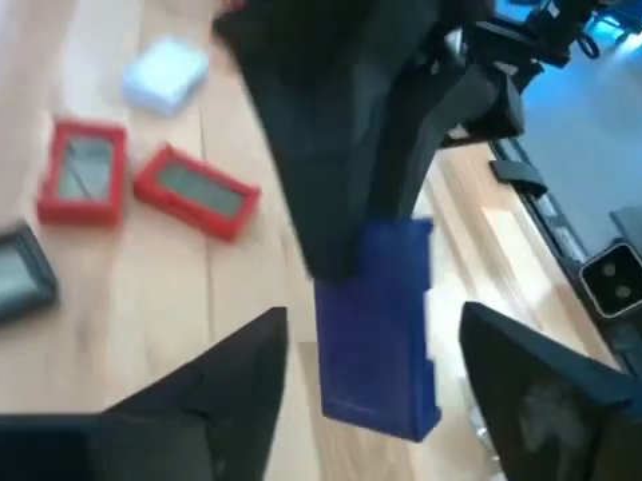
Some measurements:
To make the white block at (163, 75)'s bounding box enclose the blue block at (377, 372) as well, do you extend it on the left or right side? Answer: right
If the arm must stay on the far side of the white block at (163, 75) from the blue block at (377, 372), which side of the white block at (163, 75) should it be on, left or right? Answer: left
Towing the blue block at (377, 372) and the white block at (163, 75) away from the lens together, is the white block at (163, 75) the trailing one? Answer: no
